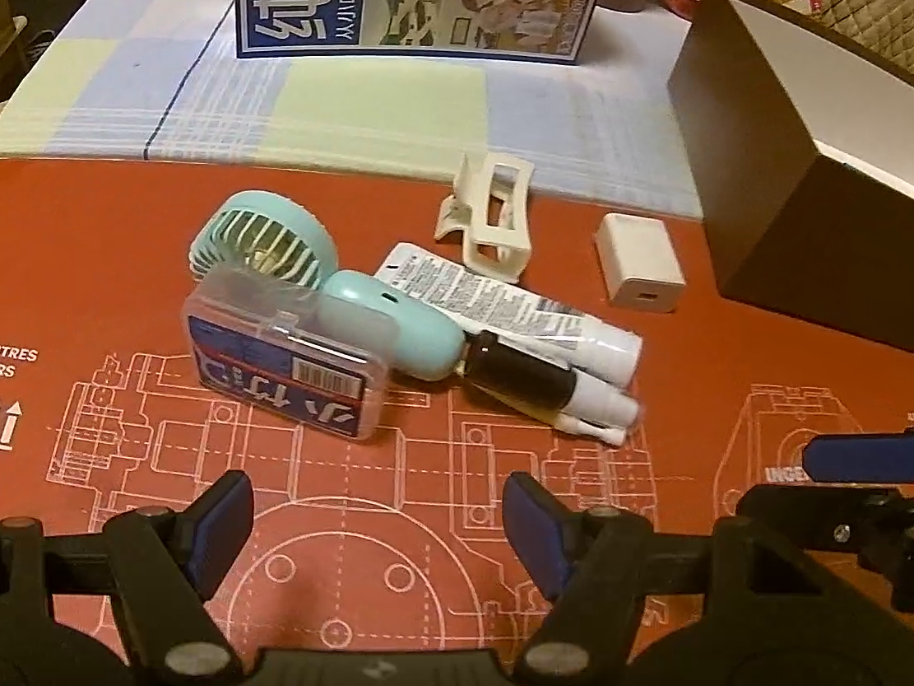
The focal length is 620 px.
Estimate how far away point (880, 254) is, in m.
0.273
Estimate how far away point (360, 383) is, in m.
0.229
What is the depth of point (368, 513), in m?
0.248
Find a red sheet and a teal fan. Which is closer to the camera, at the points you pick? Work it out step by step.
Red sheet: at (8, 270), depth ≈ 30.0 cm
Teal fan: at (262, 237), depth ≈ 25.2 cm
Comparison: 25.2 < 30.0
Closer: teal fan
